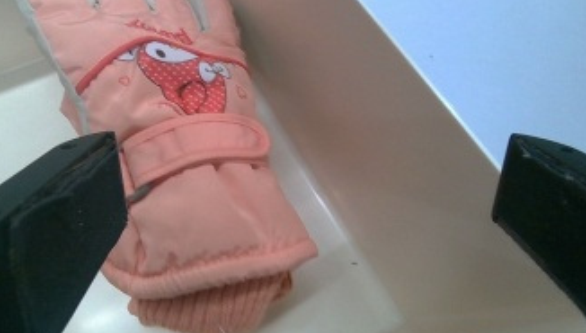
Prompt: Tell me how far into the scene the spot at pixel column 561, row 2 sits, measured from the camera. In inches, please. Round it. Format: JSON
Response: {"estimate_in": 14}

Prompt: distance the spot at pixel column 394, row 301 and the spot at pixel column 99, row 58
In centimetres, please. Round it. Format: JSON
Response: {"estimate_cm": 20}

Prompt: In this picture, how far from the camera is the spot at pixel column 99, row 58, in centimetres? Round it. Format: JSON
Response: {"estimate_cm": 17}

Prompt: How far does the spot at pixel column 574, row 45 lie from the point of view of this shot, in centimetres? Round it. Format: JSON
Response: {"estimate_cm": 34}

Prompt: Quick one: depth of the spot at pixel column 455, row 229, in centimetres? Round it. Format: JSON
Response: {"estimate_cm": 16}

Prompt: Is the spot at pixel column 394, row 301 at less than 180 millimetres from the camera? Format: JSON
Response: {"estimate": false}

